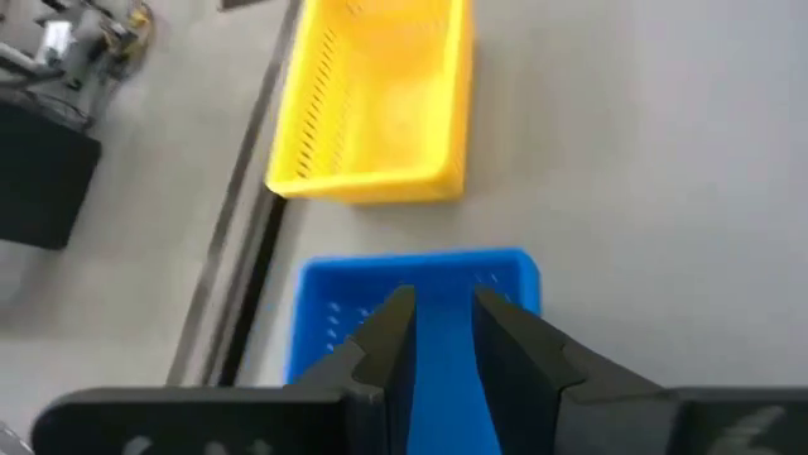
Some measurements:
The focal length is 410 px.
> Before grasping, in my camera's picture, do I need to go up or down to point straight at the yellow basket at (x=374, y=106)? Tell me briefly.
Nudge it up.
> What lateral offset separates the yellow basket at (x=374, y=106) from the gripper's fingertips? Tell me briefly.
About 3.6 cm to the left, I think.
> to reach the blue basket at (x=346, y=285) do the jaws go right?
No
> Along the approach direction, how far is the yellow basket at (x=374, y=106) past the fingertips? Tell me briefly.
22.5 cm ahead.
